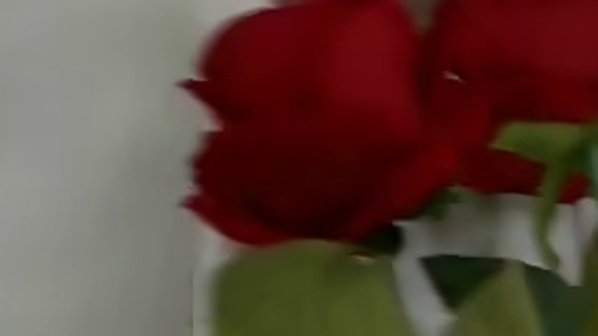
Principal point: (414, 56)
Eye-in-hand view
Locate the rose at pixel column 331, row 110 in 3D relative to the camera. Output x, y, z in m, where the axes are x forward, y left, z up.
[0.190, 0.019, -0.013]
